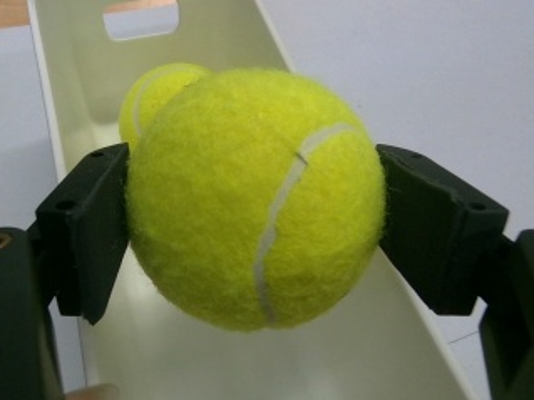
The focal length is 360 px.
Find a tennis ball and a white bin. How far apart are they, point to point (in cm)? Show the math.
Tennis ball: at (256, 198), depth: about 6.3 cm
White bin: at (340, 352), depth: about 15.9 cm
Offset in the image plane: about 8.0 cm
Depth offset = 15.9 - 6.3 = 9.6 cm
Total distance = sqrt(offset in the image plane^2 + depth offset^2) = sqrt(8.0^2 + 9.6^2) = 12.5 cm
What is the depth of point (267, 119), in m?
0.066
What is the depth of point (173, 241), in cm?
6.8
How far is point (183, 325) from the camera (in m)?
0.188
